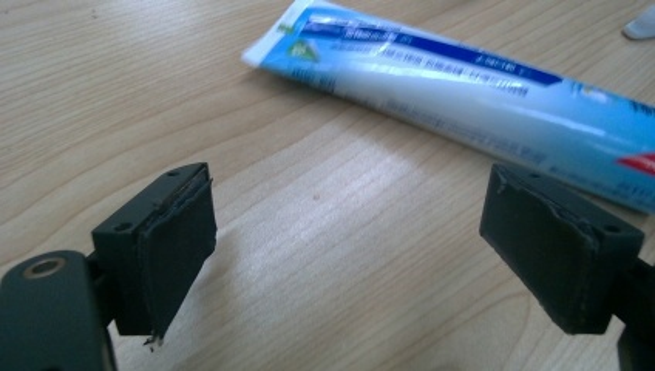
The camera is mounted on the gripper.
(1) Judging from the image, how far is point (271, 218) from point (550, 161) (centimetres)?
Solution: 11.1
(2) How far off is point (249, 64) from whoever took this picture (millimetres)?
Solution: 156
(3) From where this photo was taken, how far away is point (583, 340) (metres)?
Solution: 0.118
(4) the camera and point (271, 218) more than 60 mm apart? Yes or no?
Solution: Yes
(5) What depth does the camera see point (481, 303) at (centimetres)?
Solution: 12.1
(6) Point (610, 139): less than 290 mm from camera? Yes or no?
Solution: Yes
